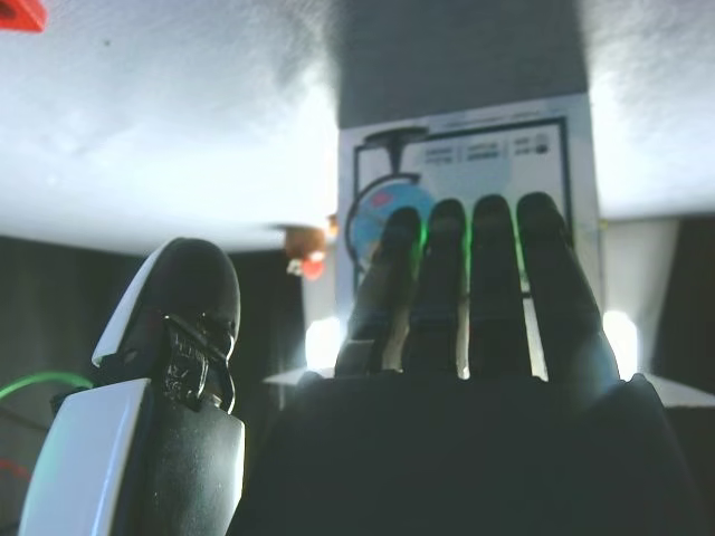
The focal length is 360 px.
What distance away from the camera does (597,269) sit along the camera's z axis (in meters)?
0.159

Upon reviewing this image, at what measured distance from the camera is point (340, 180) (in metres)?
0.205

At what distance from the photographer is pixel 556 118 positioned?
17.2 centimetres

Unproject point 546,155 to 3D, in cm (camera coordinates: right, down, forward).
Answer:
(7.9, -5.8, 17.1)

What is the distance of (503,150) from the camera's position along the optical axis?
0.582 feet

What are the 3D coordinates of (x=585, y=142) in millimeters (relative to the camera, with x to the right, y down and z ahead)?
(96, -63, 167)

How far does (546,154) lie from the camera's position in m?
0.171

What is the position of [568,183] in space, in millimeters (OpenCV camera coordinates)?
(87, -43, 167)

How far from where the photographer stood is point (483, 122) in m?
0.183

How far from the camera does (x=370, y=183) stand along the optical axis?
19.8 cm

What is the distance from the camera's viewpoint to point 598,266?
15.9cm

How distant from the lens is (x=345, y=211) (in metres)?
0.200
